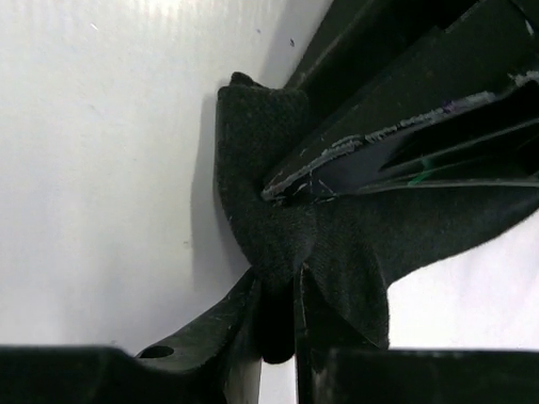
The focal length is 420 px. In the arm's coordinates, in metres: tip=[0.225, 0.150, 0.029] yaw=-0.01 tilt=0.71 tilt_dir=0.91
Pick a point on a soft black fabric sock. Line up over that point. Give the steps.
Soft black fabric sock: at (361, 243)
Spot straight below the gripper: (254, 251)
Gap right in the image ≈ 0.041 m
Gap up in the image ≈ 0.001 m
Image right, in the arm's axes = (cos(yaw), sin(yaw)) = (cos(-0.01), sin(-0.01)) = (1.000, -0.010)
Image up, in the arm's axes = (-sin(yaw), cos(yaw)) = (0.010, 1.000)
Move = gap right × image right + gap up × image up = 0.041 × (1.000, -0.010) + 0.001 × (0.010, 1.000) = (0.041, 0.001) m
New position = tip + move = (0.225, 0.150) + (0.041, 0.001) = (0.266, 0.151) m
Length of the move = √(0.041² + 0.001²) = 0.041 m
Lined up before moving (within 0.02 m)? 0.041 ≥ 0.02, so no
